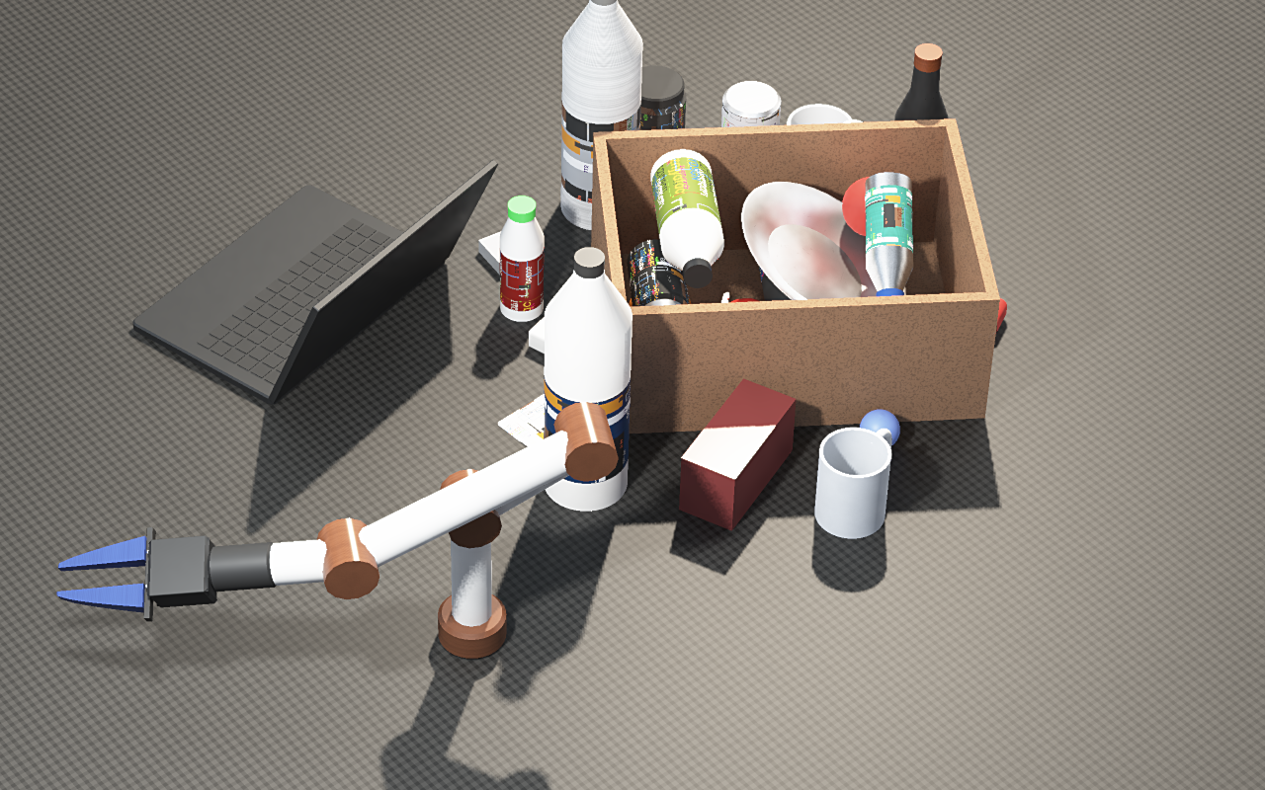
Can you tell how far the bottle at x=888, y=232 is from the camera?
3.64 m
I want to know how far the plate at x=805, y=243 is from the camera.
3.72 m
Tell me which of pixel x=890, y=15 and the mug at x=853, y=482 sits nearer to the lens.
the mug at x=853, y=482
In this image, is the laptop at x=292, y=273 over 2 m away from the camera? Yes or no?
yes
From the camera, how far is pixel x=221, y=211?
3.90 m
Which has the larger depth value, pixel x=659, y=83 or pixel x=1057, y=769?
pixel x=659, y=83
Need depth of pixel x=351, y=480 from the camera.
3.59 m
Tell me how far into the scene pixel x=826, y=236 sits, measured from the camera.
3.75 m
